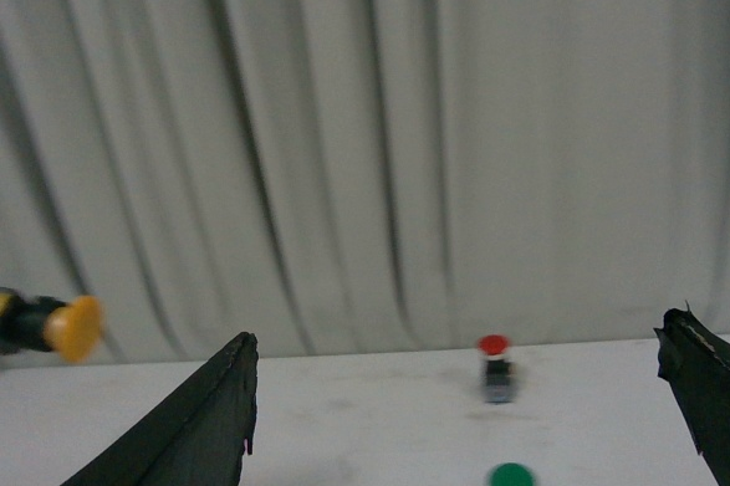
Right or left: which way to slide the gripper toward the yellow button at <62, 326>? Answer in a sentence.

For alignment with the yellow button at <62, 326>, the direction of travel is left.

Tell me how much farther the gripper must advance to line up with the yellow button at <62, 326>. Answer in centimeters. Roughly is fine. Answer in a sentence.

The approach-axis offset between the TCP and the yellow button at <62, 326> is 13 centimetres.

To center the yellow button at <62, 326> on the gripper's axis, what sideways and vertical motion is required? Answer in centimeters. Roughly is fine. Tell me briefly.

Go 20 centimetres left and 12 centimetres down.

